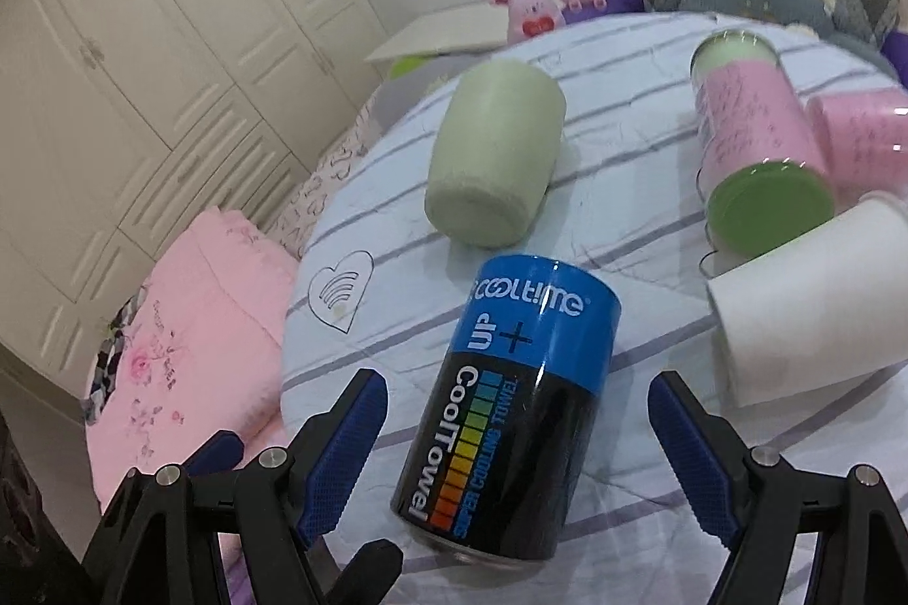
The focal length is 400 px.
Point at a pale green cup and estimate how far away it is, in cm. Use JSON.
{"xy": [495, 152], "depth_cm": 21.0}
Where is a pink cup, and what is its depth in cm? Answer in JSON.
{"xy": [752, 117], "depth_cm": 15.6}
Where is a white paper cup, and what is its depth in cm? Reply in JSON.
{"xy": [843, 302], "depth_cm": 10.2}
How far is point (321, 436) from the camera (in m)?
0.081
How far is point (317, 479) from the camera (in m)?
0.069
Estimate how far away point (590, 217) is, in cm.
23.8
